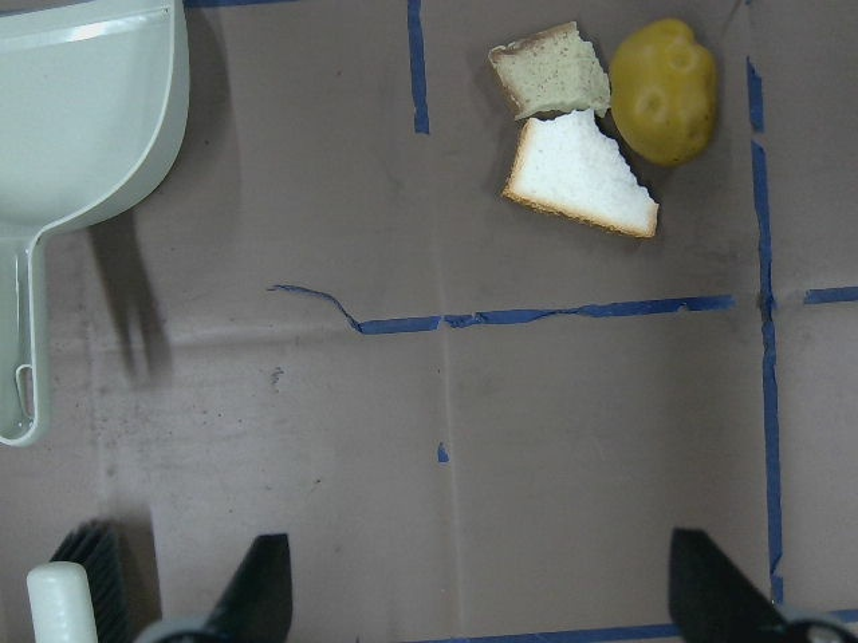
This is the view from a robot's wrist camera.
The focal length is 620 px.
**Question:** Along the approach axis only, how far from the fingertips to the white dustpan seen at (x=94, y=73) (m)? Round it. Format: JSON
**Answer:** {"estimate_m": 0.30}

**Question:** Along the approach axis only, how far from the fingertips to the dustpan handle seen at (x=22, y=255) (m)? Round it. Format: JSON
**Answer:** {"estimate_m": 0.23}

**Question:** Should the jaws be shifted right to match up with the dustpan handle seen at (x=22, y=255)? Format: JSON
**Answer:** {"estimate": false}

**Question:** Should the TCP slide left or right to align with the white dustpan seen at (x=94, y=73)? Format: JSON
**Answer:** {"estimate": "left"}

